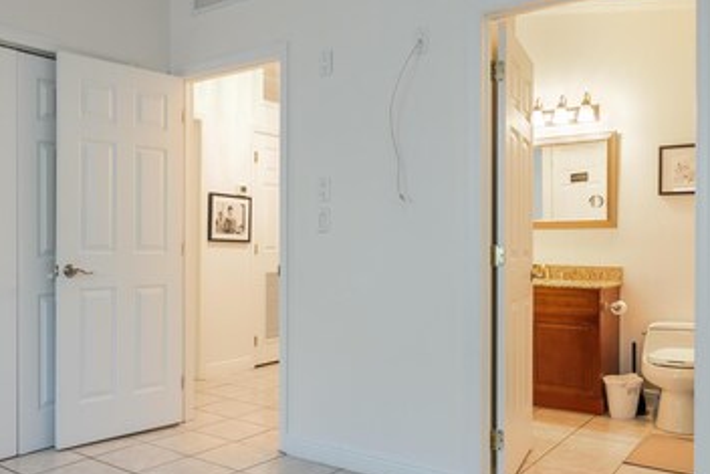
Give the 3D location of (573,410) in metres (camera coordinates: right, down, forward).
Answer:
(1.45, 1.17, 4.58)

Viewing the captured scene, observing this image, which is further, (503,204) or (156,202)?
(156,202)

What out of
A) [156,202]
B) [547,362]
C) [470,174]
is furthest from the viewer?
[547,362]

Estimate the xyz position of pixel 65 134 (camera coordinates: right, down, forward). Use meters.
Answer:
(-1.50, -0.53, 3.38)

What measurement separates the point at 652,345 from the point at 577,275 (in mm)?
719

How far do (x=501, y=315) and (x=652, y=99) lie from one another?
264 cm

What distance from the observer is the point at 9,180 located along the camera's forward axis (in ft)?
10.6

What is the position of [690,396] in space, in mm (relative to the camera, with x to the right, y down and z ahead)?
(1962, 950, 4116)

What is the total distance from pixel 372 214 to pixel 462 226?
1.53ft

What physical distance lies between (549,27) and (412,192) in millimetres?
2804

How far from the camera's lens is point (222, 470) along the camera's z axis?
10.4 feet

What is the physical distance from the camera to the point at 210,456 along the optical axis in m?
3.37

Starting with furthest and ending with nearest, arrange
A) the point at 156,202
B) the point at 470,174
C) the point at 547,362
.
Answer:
the point at 547,362
the point at 156,202
the point at 470,174

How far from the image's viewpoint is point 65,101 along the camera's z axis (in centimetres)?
338

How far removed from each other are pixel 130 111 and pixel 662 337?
11.9 feet

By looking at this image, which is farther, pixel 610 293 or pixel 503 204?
pixel 610 293

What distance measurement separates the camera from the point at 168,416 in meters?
3.85

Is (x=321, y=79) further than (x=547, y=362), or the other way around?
(x=547, y=362)

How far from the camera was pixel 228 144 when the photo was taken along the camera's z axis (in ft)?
19.1

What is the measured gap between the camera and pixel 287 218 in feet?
11.5

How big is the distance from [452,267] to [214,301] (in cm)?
309

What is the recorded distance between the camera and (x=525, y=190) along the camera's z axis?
11.4 ft

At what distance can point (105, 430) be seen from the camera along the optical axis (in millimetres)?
3510
